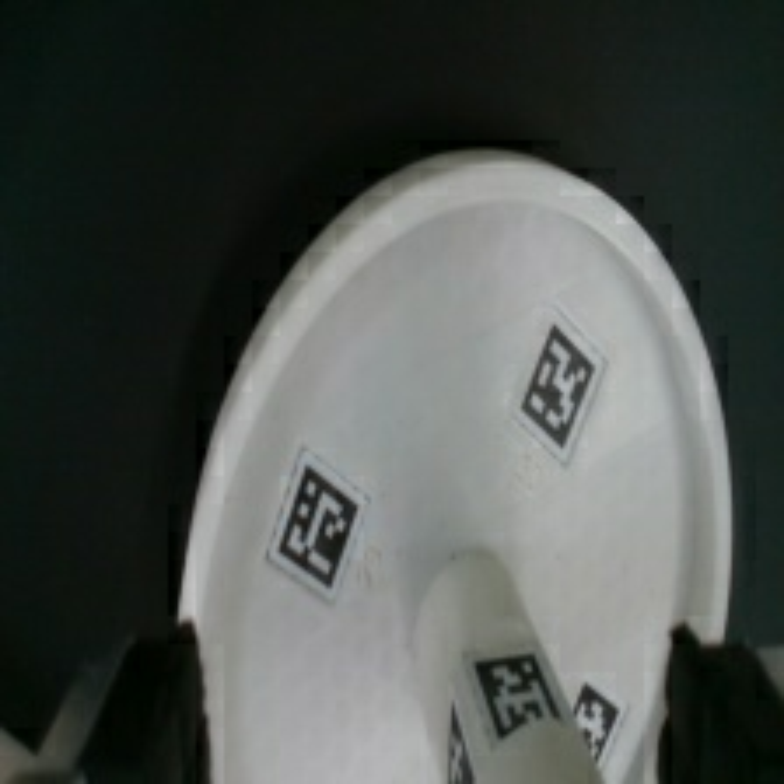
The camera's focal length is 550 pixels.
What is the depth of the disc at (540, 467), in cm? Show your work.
Actual span ~ 18.2 cm
Endpoints: (204, 467), (726, 467)
Span in the image = 726 - 204 = 522 px
Depth = focal length * actual span / span in the image = 550 * 18.2 / 522 = 19.2 cm
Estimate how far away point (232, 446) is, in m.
0.162
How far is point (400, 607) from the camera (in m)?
0.198
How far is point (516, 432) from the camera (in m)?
0.196
